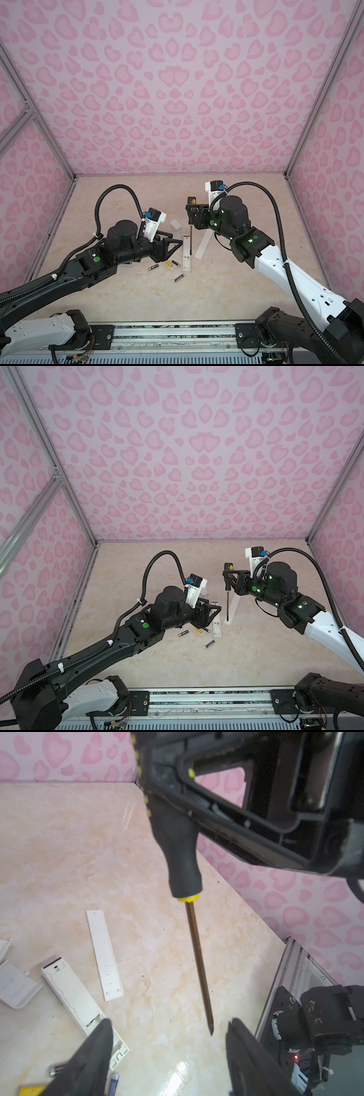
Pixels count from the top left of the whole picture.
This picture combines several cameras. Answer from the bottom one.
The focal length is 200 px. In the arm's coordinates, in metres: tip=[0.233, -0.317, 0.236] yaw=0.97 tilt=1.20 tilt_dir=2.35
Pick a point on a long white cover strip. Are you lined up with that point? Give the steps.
Long white cover strip: at (104, 956)
Where the gripper would land if it went straight down: (85, 1072)
Gap right in the picture ≈ -0.006 m (measured in the arm's xy plane; from this camera angle, the point appears right of the landing spot)
Gap up in the picture ≈ 0.145 m
Picture right, in the arm's axes = (cos(yaw), sin(yaw)) = (cos(0.97), sin(0.97)) = (0.565, 0.825)
Picture up, in the arm's axes = (-sin(yaw), cos(yaw)) = (-0.825, 0.565)
Move = gap right × picture right + gap up × picture up = -0.006 × (0.565, 0.825) + 0.145 × (-0.825, 0.565) = (-0.123, 0.077) m
Goal = tip + move = (0.233, -0.317) + (-0.123, 0.077) = (0.110, -0.240) m
Length of the move = √((-0.123)² + 0.077²) = 0.145 m
Lined up (within 0.02 m)? 0.145 ≥ 0.02, so no
